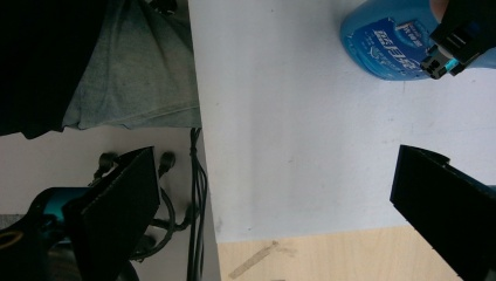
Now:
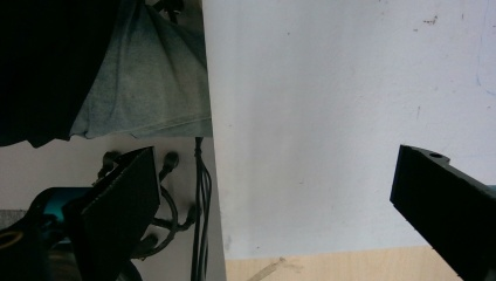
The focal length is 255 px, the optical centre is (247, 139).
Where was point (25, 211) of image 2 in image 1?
[21, 214]
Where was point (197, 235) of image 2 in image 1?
[194, 235]
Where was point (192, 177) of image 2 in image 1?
[189, 176]
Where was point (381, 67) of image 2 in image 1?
hidden
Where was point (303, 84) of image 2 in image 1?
[289, 63]
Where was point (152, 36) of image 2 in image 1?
[142, 25]
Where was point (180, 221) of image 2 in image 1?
[178, 221]
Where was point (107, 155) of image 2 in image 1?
[103, 156]
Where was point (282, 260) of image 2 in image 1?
[275, 244]
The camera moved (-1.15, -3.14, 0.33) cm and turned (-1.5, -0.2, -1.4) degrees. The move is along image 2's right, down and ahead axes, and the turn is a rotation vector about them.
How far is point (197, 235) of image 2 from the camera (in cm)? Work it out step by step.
Match in image 1: (194, 235)
Lens distortion: small
Corrected for the turn = (194, 235) rotated by (1.5, 0.2, 1.4) degrees = (193, 226)
Parallax in y = 226 - 235 = -9 px, too small to triangulate
Depth ≈ 91.3 cm
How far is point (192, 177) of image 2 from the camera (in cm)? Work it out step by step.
Match in image 1: (189, 176)
Lens distortion: small
Corrected for the turn = (189, 176) rotated by (1.5, 0.2, 1.4) degrees = (189, 168)
Parallax in y = 168 - 177 = -9 px, too small to triangulate
Depth ≈ 91.9 cm
